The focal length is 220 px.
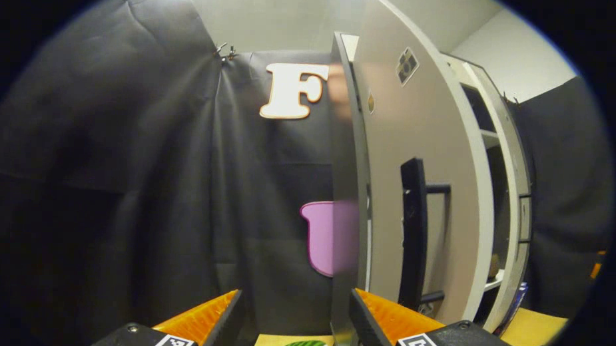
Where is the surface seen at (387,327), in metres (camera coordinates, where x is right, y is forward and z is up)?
(0.043, 0.075, -0.086)

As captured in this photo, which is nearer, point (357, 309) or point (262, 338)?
point (357, 309)

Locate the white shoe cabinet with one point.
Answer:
(511, 174)

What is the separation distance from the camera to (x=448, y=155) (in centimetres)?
14.8

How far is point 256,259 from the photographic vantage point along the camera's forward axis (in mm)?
610

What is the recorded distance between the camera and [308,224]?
649 millimetres

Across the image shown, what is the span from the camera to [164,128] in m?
0.42

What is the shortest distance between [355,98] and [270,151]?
0.38m

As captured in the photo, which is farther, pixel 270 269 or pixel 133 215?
pixel 270 269

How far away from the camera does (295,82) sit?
726 millimetres

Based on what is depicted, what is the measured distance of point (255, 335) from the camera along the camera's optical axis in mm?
536

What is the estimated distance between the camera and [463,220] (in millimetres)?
122

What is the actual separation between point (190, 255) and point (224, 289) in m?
0.18

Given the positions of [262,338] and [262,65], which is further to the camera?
[262,65]

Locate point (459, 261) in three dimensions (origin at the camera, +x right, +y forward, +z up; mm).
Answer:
(116, 116, -70)

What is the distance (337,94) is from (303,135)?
0.780 feet

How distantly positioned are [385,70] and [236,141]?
0.54 meters

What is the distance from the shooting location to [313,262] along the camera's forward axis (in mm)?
621
